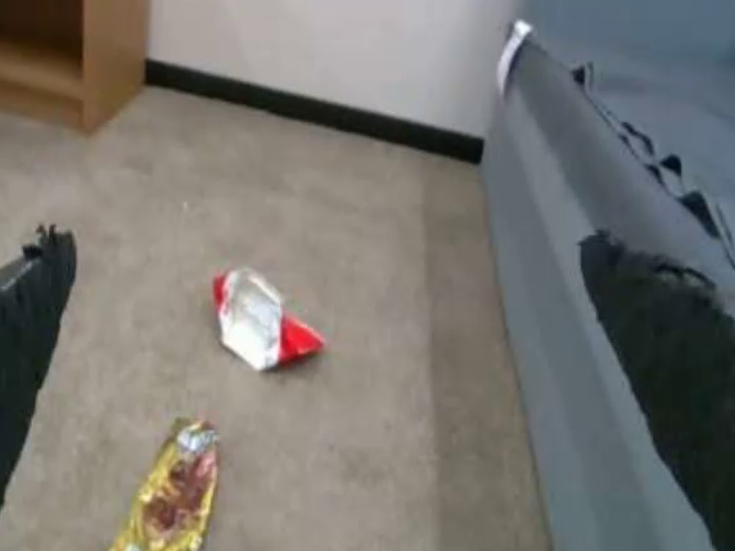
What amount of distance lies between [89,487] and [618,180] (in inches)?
21.88

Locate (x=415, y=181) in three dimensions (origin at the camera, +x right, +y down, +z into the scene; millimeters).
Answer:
(96, -151, 1361)

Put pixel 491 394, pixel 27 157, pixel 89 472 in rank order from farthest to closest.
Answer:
pixel 27 157 → pixel 491 394 → pixel 89 472

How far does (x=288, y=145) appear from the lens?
136.1cm

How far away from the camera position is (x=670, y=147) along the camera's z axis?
0.621m

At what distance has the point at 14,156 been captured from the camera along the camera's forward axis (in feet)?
3.479

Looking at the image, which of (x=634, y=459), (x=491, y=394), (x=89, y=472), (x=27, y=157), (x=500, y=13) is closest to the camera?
(x=634, y=459)

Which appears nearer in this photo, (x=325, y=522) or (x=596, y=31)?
(x=325, y=522)

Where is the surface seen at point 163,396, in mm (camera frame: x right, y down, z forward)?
(-241, 107, 713)

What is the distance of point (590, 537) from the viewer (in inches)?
21.91

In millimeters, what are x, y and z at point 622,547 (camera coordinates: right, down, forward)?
(185, 151, 495)

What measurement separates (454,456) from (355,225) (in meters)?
0.466

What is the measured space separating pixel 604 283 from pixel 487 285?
0.976m

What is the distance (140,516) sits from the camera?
569mm

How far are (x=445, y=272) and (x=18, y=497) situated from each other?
720 mm

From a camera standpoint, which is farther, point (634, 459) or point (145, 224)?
point (145, 224)

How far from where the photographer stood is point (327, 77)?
146.7 centimetres

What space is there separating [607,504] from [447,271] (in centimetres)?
59.0

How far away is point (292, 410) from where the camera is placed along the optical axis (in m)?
0.749

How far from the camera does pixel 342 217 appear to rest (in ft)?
3.820

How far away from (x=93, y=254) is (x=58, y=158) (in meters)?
0.293

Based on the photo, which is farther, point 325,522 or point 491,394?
point 491,394

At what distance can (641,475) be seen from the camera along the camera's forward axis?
480mm
